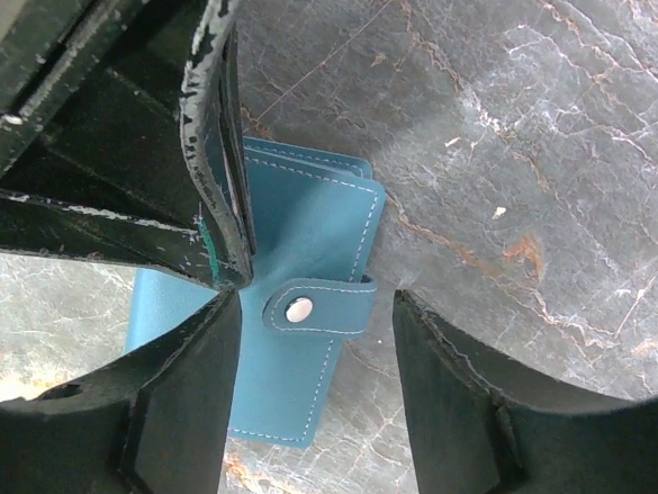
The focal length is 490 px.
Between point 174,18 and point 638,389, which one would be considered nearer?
point 174,18

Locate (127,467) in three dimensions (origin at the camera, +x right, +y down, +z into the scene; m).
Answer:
(-0.026, 0.029, 0.062)

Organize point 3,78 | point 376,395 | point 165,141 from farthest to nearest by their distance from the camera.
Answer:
point 376,395 > point 165,141 > point 3,78

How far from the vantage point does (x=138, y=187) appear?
11.4 centimetres

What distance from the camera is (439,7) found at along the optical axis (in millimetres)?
165

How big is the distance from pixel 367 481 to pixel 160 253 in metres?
0.142

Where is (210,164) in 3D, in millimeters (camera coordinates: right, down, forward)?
(-23, -16, 96)

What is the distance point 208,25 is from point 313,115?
0.365ft

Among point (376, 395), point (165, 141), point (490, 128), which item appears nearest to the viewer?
point (165, 141)

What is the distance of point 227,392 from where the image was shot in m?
0.126

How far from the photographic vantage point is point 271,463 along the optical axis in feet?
0.675

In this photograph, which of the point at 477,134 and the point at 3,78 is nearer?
the point at 3,78

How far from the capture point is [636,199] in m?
0.190

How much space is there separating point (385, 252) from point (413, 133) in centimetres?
4.5

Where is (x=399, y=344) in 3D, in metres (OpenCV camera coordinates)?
(0.020, 0.028, 0.140)

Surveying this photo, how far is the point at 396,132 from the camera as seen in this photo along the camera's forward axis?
0.572ft

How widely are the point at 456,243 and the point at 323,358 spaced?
0.219 feet

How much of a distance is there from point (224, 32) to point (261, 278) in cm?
11.1

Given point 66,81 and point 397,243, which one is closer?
point 66,81

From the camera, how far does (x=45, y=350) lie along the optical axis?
0.183 meters

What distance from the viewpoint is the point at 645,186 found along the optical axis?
0.619 feet

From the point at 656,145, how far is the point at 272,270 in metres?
0.152

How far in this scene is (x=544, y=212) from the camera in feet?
0.616
